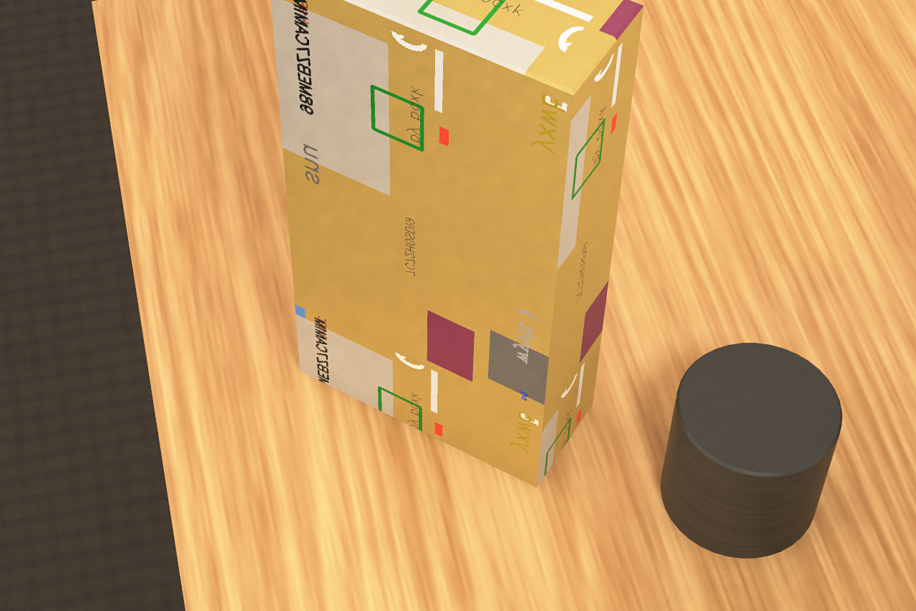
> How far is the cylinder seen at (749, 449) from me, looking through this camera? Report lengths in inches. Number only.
20.3
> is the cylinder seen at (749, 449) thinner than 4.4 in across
Yes
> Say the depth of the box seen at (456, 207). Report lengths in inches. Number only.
19.0
